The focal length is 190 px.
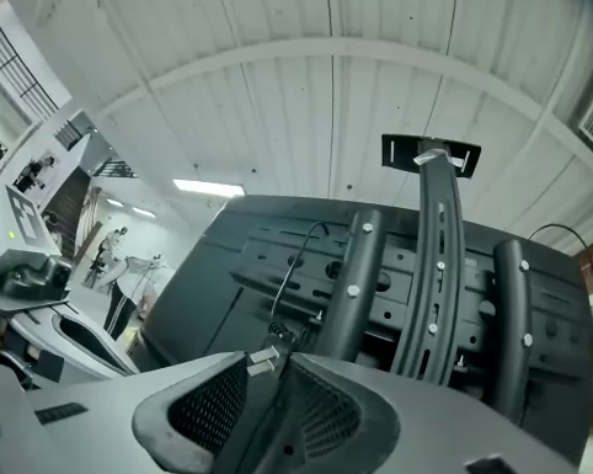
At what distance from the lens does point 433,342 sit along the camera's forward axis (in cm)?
18.5

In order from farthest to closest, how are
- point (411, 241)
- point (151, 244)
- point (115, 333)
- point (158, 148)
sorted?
point (151, 244) → point (158, 148) → point (115, 333) → point (411, 241)

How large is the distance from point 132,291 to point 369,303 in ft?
7.073

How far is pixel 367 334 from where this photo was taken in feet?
0.772

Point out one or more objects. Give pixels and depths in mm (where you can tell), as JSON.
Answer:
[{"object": "cable", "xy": [273, 308]}, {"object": "screen stand", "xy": [432, 266], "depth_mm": 242}, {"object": "white plug", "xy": [262, 360]}]

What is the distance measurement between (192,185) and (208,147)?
548 millimetres

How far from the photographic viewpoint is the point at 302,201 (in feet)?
1.901

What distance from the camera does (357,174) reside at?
1839mm

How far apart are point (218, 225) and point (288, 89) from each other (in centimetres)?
142.3

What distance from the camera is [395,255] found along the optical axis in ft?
0.893

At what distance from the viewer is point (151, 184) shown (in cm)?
341.1

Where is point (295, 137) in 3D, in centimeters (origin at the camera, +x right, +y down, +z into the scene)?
(1.1, -96.0, 173.0)

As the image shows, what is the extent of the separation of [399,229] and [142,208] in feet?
21.930

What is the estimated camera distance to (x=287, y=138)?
1.771m

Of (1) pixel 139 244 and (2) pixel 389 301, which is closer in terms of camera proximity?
(2) pixel 389 301

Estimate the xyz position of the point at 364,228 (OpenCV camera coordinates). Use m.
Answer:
(0.091, -0.012, 0.248)

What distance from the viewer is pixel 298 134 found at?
1.702 meters

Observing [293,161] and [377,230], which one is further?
[293,161]
